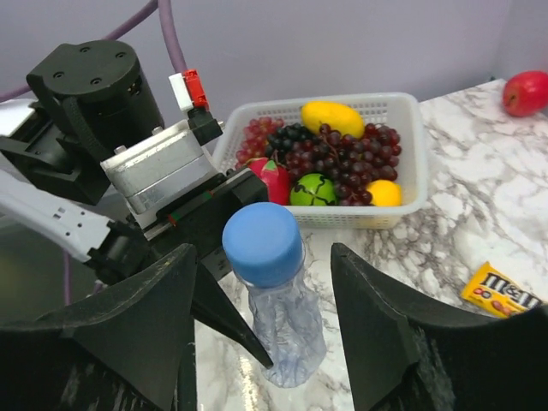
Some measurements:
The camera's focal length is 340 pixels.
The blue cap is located 1.7 cm from the end effector's fingertips.
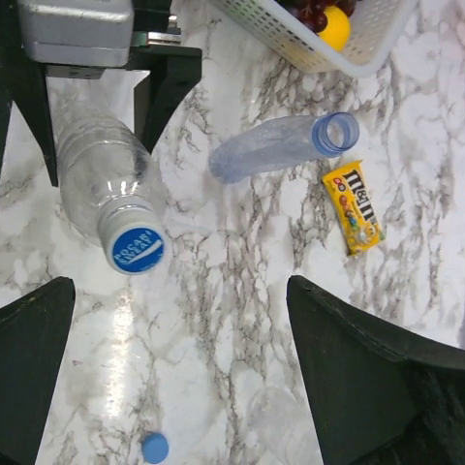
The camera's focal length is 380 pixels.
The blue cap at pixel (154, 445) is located 38.8 cm from the end effector's fingertips.
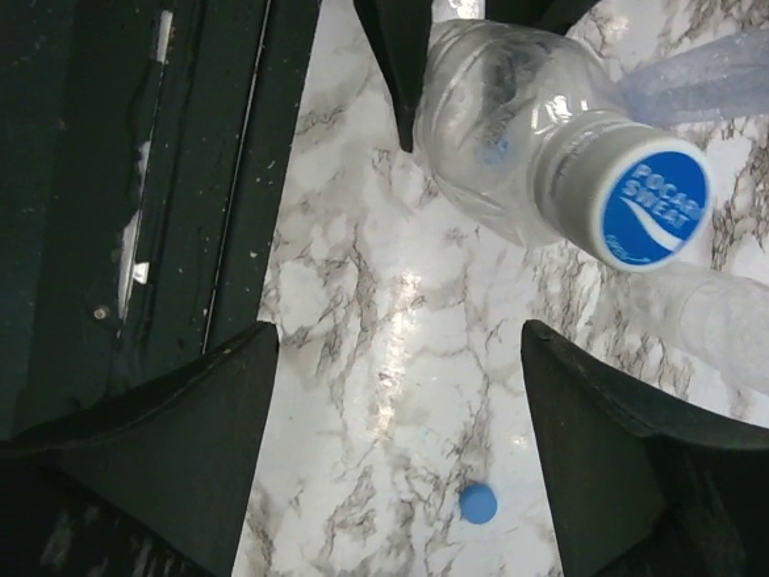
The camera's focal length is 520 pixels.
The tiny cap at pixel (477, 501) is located 35.6 cm from the end effector's fingertips.
